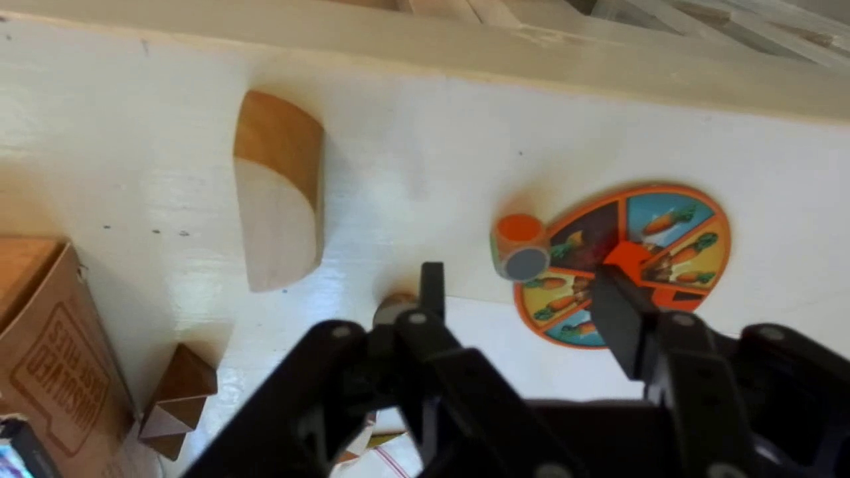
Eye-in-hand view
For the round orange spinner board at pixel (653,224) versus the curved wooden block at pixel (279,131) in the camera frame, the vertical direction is down.
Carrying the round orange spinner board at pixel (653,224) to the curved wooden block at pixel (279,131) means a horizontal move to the left in the frame.
